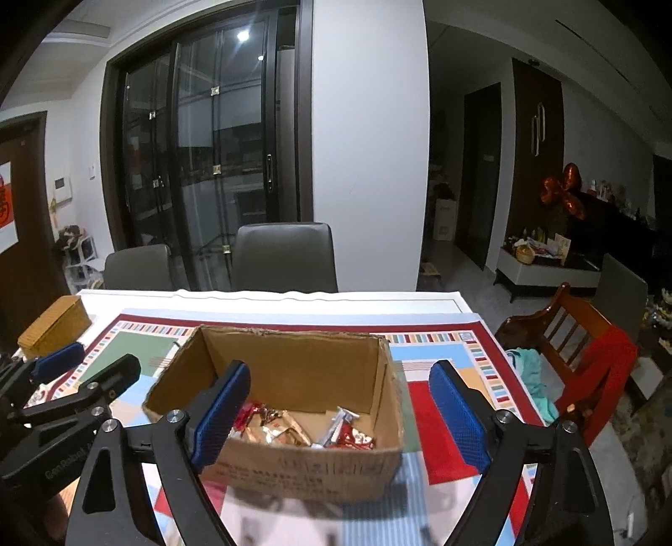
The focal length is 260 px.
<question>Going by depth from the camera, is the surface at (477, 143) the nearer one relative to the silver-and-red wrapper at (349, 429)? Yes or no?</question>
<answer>No</answer>
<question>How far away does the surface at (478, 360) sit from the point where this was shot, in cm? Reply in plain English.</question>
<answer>From where the picture was taken, the surface at (478, 360) is about 42.7 centimeters away.</answer>
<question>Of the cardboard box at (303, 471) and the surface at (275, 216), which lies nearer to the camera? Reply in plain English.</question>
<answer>Weighing the cardboard box at (303, 471) against the surface at (275, 216) for camera distance, the nearer is the cardboard box at (303, 471).</answer>
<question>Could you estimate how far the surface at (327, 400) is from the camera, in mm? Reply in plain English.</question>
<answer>Measured from the camera, the surface at (327, 400) is 325 millimeters away.</answer>
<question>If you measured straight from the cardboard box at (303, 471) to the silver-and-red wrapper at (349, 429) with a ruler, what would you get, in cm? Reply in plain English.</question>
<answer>As the crow flies, the cardboard box at (303, 471) to the silver-and-red wrapper at (349, 429) is 13.7 centimeters.</answer>
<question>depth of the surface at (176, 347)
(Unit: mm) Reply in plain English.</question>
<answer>Along the camera's viewing axis, the surface at (176, 347) is 456 millimeters out.</answer>
